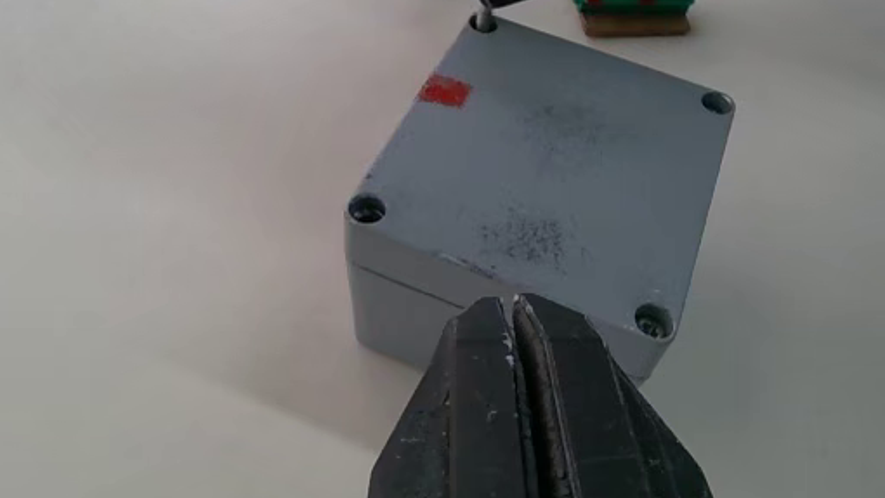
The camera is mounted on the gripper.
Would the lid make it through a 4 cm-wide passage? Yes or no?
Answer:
No.
